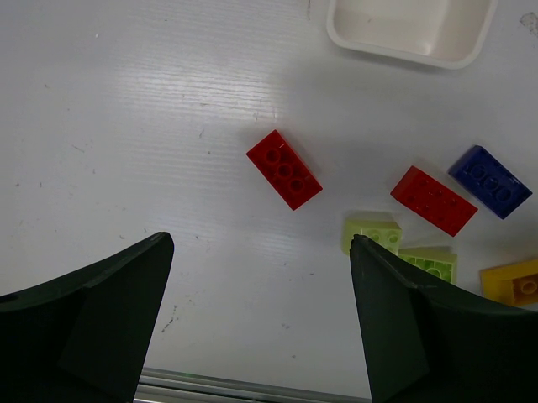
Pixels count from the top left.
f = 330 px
What left-right shift would put the TCP in line with the yellow lego near column 510, row 285? Give it in cm. Roughly is fine. -> Right: 22 cm.
What left-right shift would put the TCP in line with the red lego near column 273, row 157? Give it in cm. Roughly is fine. -> Right: 1 cm.
What left-right shift would put the TCP in line with the dark blue brick? Give it in cm. Roughly is fine. -> Right: 18 cm.
Forward gap along the gripper's pointing direction between gripper tips and the yellow lego near column 510, row 285? Give it in cm. Roughly is fine. -> ~5 cm.
depth from camera for the dark blue brick
Give it in cm. Roughly is fine. -> ~28 cm.
